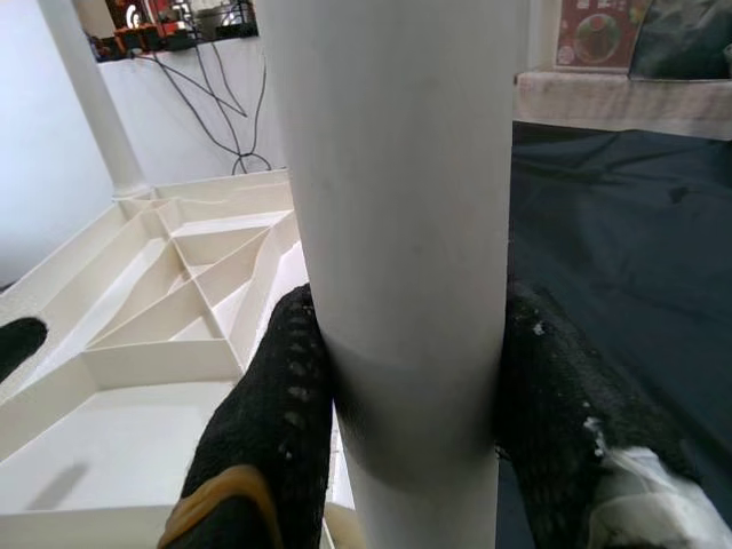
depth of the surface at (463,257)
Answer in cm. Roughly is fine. 6cm
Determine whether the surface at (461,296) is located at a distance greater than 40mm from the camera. yes
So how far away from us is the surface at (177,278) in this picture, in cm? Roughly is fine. 45cm
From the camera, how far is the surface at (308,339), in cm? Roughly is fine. 7cm
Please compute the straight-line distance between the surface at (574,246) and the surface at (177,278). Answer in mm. 369mm
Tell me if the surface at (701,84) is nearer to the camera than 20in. no
